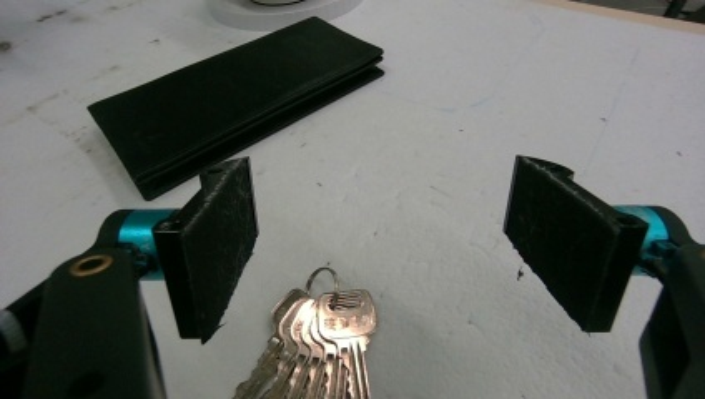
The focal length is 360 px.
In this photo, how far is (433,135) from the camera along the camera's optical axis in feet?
0.733

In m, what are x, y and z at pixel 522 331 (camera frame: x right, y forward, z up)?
(0.068, 0.142, -0.053)

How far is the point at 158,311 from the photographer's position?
15.8cm

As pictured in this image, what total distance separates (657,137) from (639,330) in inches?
5.10

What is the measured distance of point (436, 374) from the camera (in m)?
0.134

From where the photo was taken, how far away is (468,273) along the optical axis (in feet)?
0.526

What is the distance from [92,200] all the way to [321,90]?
6.00 inches

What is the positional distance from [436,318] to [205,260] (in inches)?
4.02

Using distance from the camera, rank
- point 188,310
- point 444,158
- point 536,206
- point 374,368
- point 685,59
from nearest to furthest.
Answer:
point 188,310 < point 536,206 < point 374,368 < point 444,158 < point 685,59

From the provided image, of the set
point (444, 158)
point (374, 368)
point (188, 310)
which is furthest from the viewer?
point (444, 158)

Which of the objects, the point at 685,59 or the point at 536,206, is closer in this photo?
the point at 536,206

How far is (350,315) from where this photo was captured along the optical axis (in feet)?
0.494

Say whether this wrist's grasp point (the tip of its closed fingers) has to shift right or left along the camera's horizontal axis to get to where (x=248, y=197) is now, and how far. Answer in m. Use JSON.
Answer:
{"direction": "left", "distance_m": 0.042}

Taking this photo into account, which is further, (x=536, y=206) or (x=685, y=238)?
(x=536, y=206)

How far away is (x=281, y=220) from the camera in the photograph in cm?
18.7

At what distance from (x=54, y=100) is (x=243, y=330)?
263 mm

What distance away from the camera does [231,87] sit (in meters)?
0.237

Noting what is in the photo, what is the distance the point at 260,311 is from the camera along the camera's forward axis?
0.509ft

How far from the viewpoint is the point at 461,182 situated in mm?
196

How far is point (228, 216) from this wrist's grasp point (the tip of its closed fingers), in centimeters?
4.5

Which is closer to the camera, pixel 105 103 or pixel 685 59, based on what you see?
pixel 105 103

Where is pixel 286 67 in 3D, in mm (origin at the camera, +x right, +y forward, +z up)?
(-46, 251, 92)

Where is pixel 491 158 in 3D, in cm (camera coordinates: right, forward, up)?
(7.9, 20.6, 2.3)

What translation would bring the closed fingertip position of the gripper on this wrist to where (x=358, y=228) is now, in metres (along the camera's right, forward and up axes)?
(-0.006, 0.068, -0.008)

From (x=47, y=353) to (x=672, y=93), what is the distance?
324mm

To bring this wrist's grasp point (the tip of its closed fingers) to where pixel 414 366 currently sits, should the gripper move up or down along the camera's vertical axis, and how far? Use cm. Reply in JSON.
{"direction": "down", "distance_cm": 5.7}

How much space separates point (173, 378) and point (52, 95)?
10.61 inches
